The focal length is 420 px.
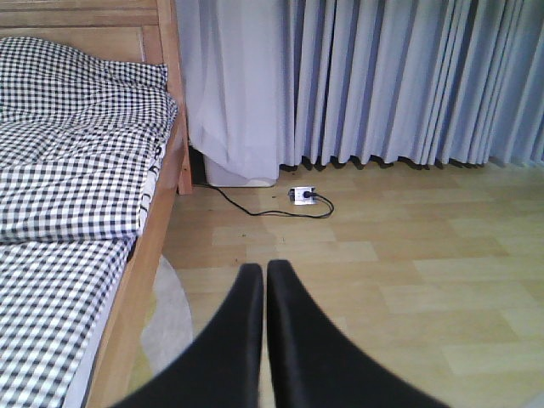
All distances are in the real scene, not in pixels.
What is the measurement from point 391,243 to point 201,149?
877mm

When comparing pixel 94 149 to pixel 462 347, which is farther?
pixel 462 347

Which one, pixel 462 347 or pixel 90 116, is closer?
pixel 462 347

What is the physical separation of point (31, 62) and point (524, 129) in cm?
221.0

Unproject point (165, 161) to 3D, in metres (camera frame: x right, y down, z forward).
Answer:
(-0.311, -0.079, 1.337)

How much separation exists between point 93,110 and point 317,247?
0.941 meters

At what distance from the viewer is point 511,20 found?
186.3cm

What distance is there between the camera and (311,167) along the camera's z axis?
2218mm

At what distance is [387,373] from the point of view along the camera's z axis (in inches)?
3.06

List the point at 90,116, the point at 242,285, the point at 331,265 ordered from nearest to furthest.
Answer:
1. the point at 242,285
2. the point at 90,116
3. the point at 331,265

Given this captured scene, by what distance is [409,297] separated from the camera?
1.415 metres

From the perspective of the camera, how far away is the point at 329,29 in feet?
5.987

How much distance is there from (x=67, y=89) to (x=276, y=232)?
3.043 ft

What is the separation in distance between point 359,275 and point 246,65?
96.7 cm

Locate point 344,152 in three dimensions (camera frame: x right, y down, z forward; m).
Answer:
(0.412, -0.174, 2.143)

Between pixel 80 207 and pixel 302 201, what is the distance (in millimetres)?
1179

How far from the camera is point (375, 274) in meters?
1.507

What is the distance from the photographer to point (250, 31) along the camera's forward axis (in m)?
1.728

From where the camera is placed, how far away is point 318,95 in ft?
6.485

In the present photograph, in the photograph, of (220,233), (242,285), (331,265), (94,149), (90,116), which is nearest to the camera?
(242,285)

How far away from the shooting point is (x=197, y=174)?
2033mm

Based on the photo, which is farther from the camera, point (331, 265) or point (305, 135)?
point (305, 135)

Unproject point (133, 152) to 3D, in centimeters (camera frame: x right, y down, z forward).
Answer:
(-32.1, -8.5, 104.6)
